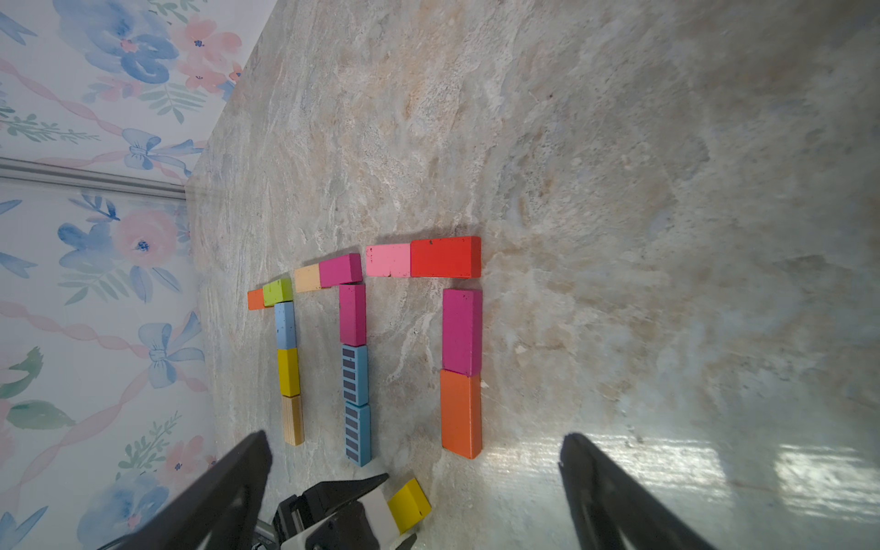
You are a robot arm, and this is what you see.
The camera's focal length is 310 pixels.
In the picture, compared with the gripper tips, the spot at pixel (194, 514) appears lower.
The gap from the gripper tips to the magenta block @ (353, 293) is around 247 mm.
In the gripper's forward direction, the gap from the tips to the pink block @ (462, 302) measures 144 mm.
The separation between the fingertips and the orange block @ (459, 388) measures 155 mm.
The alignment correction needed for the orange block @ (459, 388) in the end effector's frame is 29 mm right and 96 mm down.
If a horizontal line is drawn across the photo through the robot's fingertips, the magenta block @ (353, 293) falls above it.
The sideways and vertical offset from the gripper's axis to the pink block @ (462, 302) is 31 mm right and 38 mm down.
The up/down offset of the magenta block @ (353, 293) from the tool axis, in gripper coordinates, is 75 mm down.
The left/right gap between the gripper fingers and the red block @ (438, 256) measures 12 mm right.
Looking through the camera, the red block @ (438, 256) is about 253 mm away.
